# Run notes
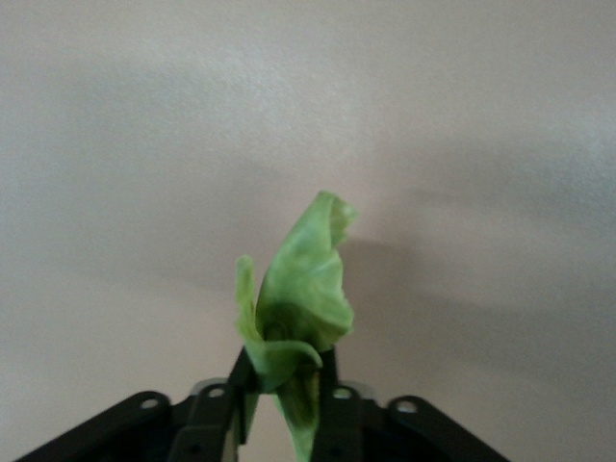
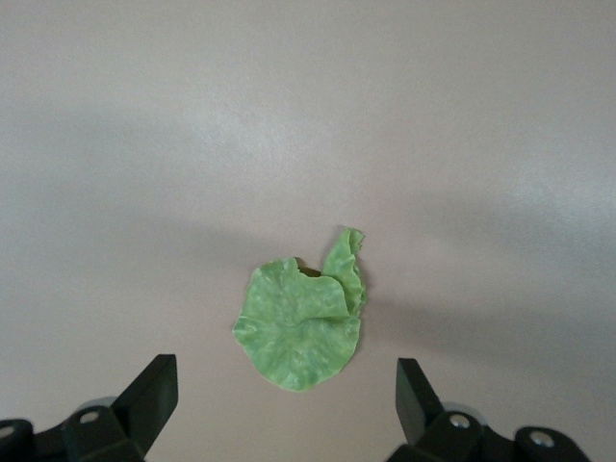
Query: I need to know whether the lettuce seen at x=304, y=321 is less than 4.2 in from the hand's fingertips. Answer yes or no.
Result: No.
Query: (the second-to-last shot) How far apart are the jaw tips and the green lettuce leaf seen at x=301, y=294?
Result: About 1.8 in.
